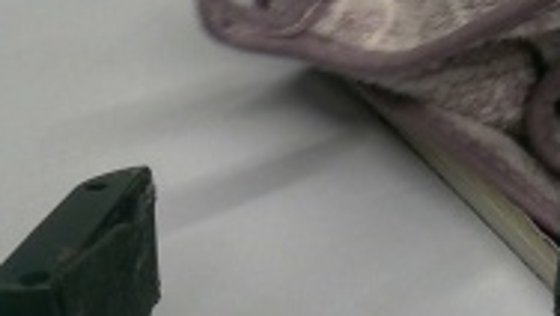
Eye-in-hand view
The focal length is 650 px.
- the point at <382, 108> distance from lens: 19.5 centimetres
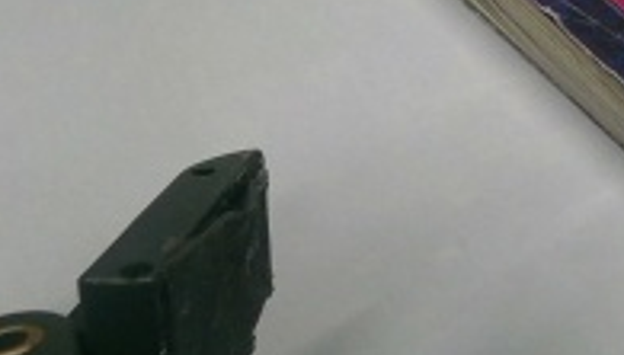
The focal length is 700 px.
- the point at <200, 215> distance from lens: 8.1 centimetres
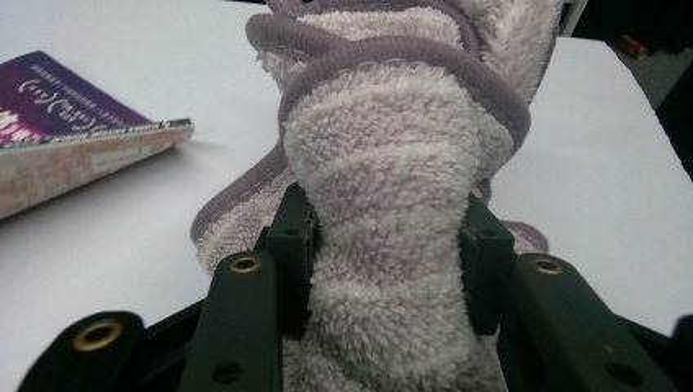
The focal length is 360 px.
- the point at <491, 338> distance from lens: 7.9 centimetres
